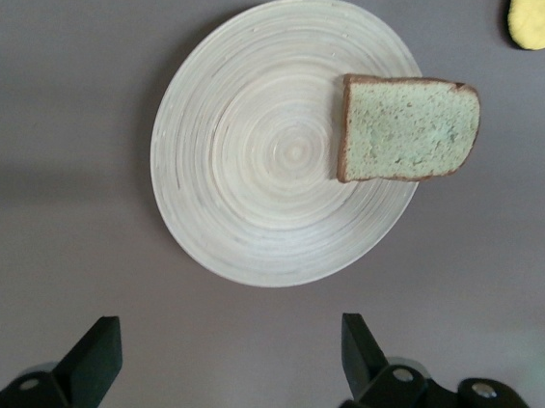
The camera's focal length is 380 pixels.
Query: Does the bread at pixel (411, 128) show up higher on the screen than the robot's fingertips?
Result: Yes.
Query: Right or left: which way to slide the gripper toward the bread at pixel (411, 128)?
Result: I'd say right.
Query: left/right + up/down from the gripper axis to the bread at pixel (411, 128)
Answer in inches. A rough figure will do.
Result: Move 7 inches right and 4 inches up.
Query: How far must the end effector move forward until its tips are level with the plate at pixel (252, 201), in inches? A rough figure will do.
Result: Roughly 10 inches ahead of the tips.
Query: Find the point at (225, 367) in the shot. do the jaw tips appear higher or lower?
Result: In the shot, the jaw tips appear higher than the point at (225, 367).
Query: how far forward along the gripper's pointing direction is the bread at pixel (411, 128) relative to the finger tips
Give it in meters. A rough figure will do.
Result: 0.23 meters or so.
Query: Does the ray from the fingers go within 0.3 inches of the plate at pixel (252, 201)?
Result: no
